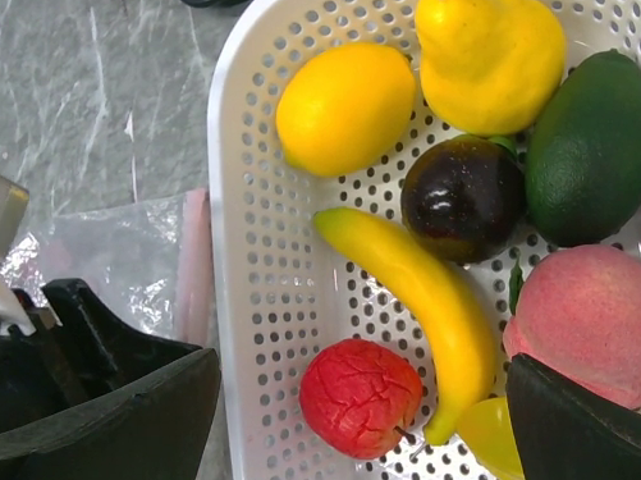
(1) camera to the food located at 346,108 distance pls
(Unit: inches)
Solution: 10.9 inches
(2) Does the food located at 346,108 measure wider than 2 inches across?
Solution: yes
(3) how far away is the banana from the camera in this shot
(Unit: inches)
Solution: 11.4 inches
